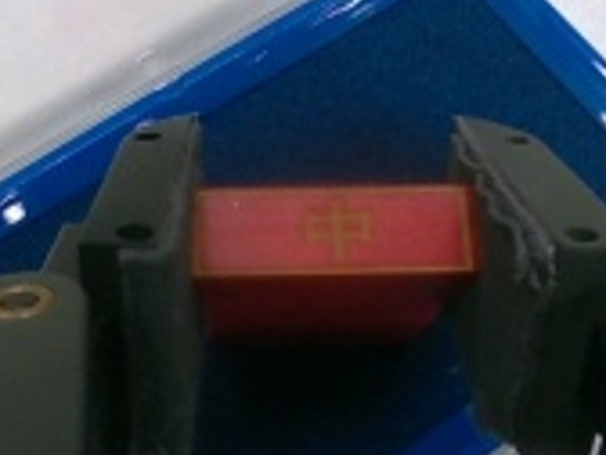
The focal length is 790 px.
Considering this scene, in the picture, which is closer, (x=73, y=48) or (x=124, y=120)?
(x=124, y=120)

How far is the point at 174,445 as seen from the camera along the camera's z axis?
8.7 cm

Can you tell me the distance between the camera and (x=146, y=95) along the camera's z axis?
0.139m

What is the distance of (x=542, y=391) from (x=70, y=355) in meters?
0.051

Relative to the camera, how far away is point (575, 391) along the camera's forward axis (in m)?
0.087

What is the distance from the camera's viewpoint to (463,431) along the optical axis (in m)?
0.117

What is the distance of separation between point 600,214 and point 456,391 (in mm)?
43

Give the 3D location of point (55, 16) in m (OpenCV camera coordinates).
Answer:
(-0.053, -0.045, 0.167)

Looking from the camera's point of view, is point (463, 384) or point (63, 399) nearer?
point (63, 399)

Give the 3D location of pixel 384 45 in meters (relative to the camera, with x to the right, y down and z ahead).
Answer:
(0.015, -0.033, 0.145)

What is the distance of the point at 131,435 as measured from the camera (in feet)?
0.280

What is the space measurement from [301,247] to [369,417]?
35 millimetres

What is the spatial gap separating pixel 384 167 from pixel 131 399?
0.068 meters

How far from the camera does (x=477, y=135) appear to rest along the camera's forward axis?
0.108 m

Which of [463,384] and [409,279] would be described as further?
[463,384]

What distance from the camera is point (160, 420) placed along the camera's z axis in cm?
8.5

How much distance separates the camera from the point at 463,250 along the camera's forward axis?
102mm

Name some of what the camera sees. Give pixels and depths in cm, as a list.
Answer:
- rectangular red block [333, 258]: 9.8 cm
- felt-lined blue case [589, 135]: 13.7 cm
